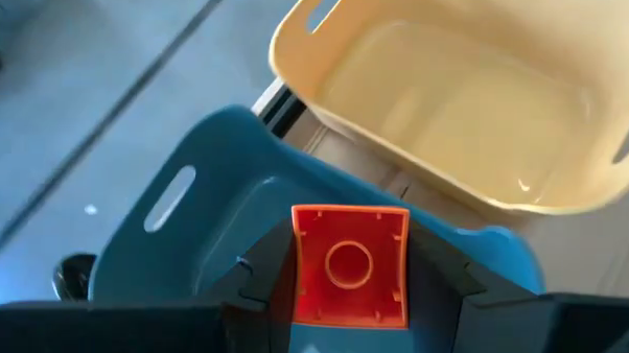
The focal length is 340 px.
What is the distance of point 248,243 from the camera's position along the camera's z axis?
0.251 metres

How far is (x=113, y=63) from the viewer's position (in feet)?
5.059

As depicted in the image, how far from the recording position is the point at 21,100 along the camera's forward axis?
5.299ft

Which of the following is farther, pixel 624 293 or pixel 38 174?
pixel 38 174

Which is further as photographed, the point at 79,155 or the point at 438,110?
the point at 79,155

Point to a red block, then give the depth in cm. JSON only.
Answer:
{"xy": [350, 267], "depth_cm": 9.2}

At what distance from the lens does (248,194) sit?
0.264 m

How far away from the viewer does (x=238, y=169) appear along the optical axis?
0.822 ft

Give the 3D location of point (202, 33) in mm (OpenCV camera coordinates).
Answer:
(-490, -622, 1470)

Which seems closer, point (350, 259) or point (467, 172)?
point (350, 259)

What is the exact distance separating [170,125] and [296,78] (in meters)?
1.218

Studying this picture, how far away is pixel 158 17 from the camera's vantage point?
1577mm

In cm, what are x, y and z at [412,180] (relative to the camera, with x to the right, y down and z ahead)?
(7.0, 0.3, 24.4)

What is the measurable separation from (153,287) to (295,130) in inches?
6.16

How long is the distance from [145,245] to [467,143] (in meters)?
0.228

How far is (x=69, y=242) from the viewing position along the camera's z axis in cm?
123.6

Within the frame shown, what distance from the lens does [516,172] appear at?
22.6 cm

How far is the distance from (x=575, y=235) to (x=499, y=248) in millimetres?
92
